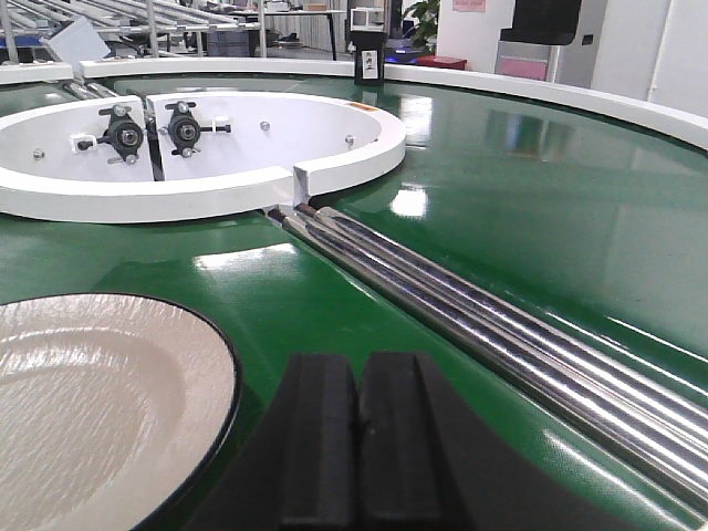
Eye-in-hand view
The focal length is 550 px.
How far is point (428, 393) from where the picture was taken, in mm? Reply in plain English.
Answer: In this image, the depth of point (428, 393) is roughly 98 millimetres.
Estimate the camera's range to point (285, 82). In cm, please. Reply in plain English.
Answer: From where the picture was taken, point (285, 82) is about 145.9 centimetres away.
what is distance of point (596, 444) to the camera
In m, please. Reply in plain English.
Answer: The camera sees point (596, 444) at a depth of 0.324 metres.
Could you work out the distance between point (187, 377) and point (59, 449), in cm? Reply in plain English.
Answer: The distance of point (187, 377) from point (59, 449) is about 6.9 centimetres.
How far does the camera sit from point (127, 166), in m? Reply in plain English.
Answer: The estimated depth of point (127, 166) from the camera is 1.011 metres.
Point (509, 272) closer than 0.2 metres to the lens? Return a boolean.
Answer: false
